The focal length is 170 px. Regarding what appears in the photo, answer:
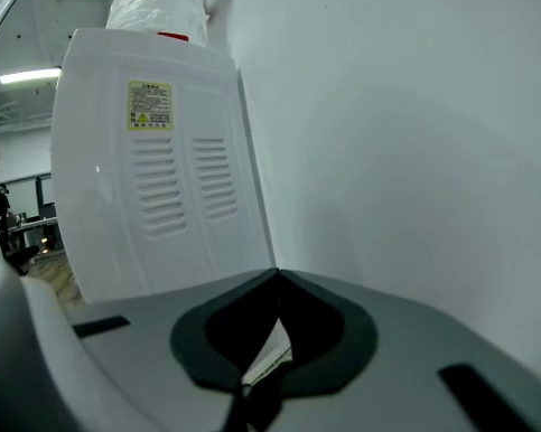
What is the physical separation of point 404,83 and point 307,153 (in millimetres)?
131

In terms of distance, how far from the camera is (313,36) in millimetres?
132

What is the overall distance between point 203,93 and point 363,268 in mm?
322

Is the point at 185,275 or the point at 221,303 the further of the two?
the point at 185,275

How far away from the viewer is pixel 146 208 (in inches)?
6.79

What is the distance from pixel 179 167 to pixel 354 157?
206mm

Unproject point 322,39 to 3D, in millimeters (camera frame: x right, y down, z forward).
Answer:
(55, -203, 128)

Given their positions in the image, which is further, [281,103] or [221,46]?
[221,46]

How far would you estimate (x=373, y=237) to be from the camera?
0.557 feet

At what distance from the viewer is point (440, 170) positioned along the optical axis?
103mm

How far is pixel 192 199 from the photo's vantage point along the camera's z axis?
210 mm

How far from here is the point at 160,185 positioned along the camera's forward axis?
182 millimetres

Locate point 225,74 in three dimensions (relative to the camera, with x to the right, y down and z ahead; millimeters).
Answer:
(-81, -229, 220)

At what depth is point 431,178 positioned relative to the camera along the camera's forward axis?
11.1 cm

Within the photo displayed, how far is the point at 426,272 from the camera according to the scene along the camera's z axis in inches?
5.36

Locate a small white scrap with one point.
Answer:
(268,354)

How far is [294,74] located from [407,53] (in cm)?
13.4

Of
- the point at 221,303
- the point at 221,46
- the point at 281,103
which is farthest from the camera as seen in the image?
the point at 221,46
